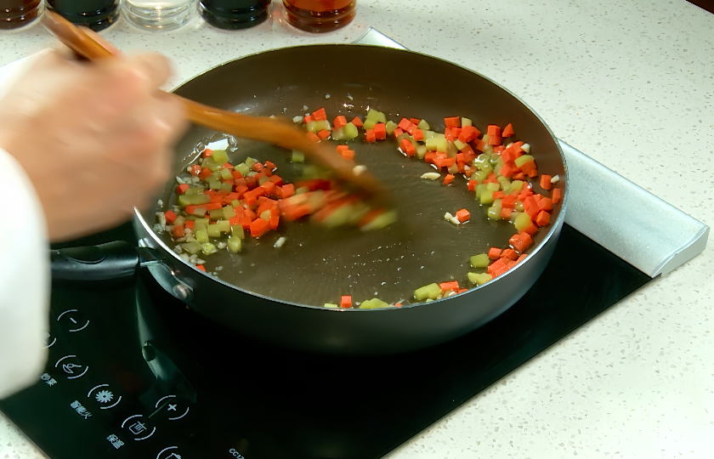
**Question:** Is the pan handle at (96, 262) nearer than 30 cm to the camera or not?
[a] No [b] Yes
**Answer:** a

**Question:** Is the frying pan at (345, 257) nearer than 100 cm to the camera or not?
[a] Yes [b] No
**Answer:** a

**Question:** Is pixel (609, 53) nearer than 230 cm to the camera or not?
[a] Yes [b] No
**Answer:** a

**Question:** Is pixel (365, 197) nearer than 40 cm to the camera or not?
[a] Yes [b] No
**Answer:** b

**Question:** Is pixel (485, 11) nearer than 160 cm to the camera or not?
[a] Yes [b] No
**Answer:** a

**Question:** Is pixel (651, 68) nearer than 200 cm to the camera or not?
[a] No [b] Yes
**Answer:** b

